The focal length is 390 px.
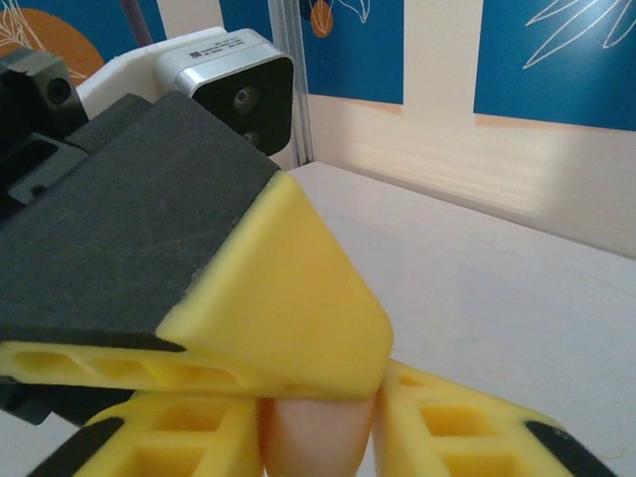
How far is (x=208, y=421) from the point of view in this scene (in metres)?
0.071

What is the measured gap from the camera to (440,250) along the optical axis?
0.480m

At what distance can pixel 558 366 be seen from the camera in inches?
12.44

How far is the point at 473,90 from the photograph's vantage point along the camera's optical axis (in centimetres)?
53.1

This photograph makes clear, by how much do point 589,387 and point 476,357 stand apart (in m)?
0.082

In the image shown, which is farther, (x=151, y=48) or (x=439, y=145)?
(x=439, y=145)

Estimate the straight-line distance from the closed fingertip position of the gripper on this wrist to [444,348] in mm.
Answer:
284

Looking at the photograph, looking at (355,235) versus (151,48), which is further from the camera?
(355,235)

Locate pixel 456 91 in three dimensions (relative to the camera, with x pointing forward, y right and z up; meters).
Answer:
(0.550, 0.201, 0.206)

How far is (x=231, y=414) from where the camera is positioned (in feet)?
0.214

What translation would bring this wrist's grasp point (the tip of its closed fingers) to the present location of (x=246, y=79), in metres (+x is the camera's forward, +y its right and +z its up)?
(0.028, -0.023, 0.083)

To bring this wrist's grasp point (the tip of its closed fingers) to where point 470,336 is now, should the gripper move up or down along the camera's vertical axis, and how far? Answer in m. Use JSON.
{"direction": "down", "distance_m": 0.057}

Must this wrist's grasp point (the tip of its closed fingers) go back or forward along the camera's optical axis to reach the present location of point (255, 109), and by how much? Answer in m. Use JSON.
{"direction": "forward", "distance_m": 0.037}

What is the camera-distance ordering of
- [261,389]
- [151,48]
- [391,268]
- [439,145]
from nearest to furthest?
[261,389], [151,48], [391,268], [439,145]

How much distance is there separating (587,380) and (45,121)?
37.5cm

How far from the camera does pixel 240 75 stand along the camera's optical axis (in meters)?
0.119

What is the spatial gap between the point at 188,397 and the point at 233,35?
0.113 meters

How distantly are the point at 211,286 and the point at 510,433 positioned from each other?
51mm

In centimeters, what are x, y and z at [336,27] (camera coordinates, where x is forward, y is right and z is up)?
(68.3, 3.8, 37.0)

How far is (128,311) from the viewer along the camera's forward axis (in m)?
0.049

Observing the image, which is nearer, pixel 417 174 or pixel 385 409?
pixel 385 409

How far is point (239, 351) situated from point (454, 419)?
0.145 feet

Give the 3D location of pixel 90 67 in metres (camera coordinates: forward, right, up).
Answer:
(0.585, -0.340, 0.258)

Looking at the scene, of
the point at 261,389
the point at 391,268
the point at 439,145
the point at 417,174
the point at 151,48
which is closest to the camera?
the point at 261,389

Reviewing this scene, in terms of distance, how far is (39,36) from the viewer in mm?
537

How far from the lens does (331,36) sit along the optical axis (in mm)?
700

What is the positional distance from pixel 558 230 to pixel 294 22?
0.592 m
